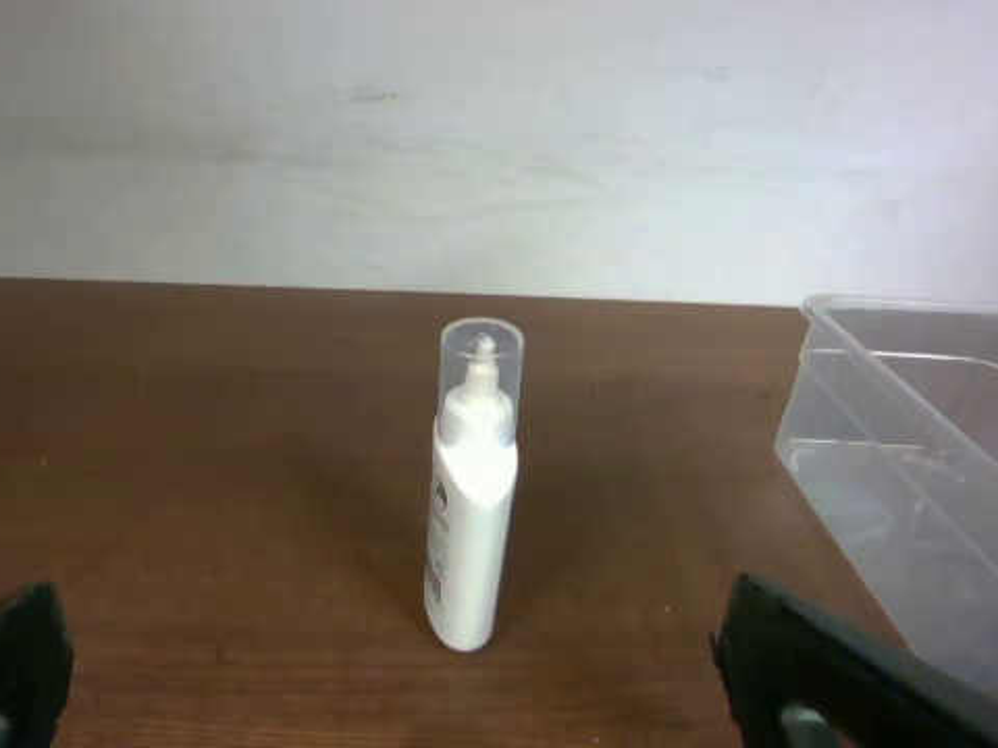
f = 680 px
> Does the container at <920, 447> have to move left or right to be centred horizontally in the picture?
Left.
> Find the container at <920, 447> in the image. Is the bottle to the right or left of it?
Left.
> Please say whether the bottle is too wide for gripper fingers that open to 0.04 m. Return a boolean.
False
